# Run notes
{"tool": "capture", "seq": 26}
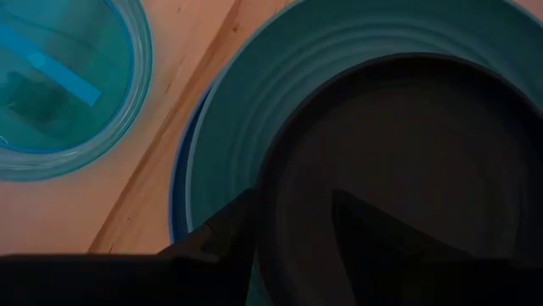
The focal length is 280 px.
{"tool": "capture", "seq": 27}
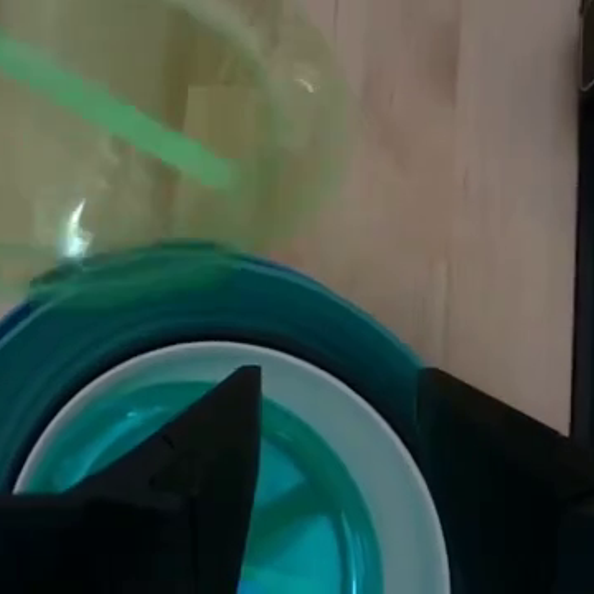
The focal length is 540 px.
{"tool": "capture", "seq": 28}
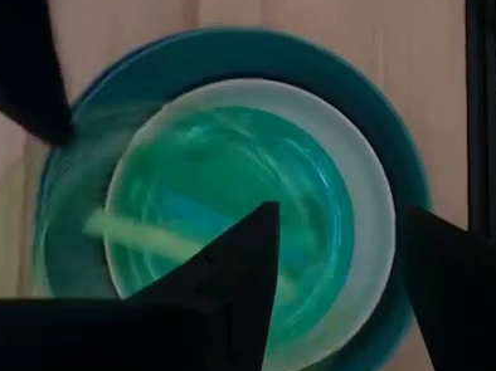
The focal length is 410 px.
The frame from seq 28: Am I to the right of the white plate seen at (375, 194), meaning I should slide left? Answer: Nope
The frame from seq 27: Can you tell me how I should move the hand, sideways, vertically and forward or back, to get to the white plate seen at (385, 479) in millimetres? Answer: 25 right, then 85 down, then 81 forward
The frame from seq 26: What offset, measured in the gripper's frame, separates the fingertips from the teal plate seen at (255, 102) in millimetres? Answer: 21 left, then 30 up, then 66 forward
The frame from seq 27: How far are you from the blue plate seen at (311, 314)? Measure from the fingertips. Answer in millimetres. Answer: 119
